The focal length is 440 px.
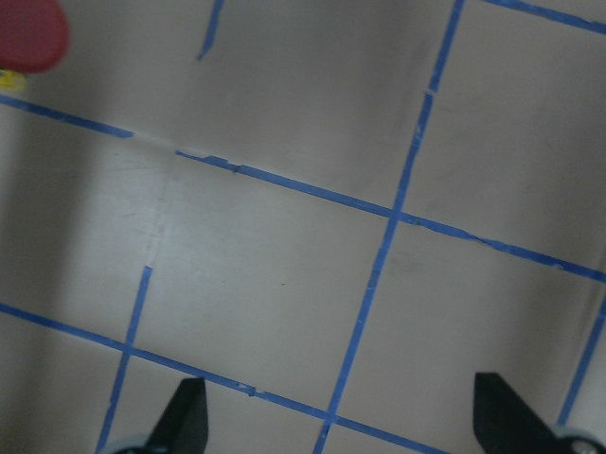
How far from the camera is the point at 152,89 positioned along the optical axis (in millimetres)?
484

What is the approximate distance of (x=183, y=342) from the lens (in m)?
0.51

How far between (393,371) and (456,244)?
0.16 m

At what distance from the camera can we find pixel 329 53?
465 millimetres

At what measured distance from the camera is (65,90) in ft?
1.62

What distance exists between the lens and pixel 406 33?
457 mm

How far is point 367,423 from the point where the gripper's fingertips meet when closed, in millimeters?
376

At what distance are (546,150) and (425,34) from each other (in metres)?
0.17

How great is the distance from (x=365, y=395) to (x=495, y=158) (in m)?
0.29

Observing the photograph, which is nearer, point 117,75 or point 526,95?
point 526,95

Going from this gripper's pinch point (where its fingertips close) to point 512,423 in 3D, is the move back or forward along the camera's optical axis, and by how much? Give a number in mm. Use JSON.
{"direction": "back", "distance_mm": 43}

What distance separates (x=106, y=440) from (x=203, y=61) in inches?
17.95

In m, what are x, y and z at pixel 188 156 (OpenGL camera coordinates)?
(-0.128, 0.078, -0.487)

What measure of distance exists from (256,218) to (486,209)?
0.25 metres

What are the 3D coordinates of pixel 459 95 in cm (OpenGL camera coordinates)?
(16.1, 13.7, -45.7)

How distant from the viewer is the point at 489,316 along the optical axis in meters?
0.47

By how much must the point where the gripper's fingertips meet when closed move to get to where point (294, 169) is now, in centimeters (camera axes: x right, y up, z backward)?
(-2.3, 12.0, -31.8)

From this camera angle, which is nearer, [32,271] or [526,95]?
[526,95]

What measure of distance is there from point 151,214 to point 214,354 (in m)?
0.17

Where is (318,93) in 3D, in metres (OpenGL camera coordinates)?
(0.015, 0.143, -0.469)

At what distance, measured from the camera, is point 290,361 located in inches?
19.54

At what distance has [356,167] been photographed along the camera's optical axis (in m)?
0.47

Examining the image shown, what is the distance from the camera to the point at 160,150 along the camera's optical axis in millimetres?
489

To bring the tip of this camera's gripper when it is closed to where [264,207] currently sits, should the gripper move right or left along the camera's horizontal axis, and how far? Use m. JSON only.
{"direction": "left", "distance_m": 0.056}
